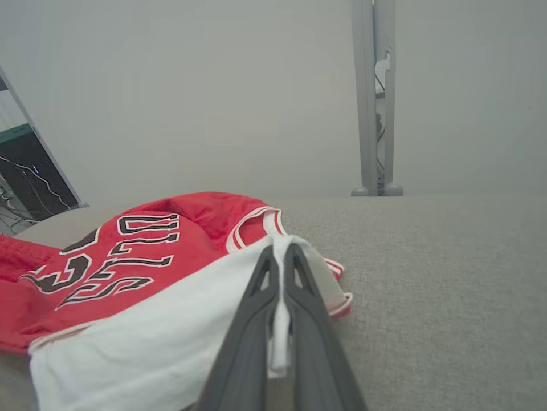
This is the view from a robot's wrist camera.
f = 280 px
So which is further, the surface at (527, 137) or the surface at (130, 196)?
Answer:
The surface at (130, 196) is farther.
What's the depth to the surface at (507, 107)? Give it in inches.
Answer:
It's roughly 19.7 in from the lens.
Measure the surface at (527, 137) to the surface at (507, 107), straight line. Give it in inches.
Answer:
About 2.8 in.
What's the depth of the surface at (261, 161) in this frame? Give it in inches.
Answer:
The surface at (261, 161) sits about 28.0 in away.
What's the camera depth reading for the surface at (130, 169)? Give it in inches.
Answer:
Its depth is about 34.5 in.
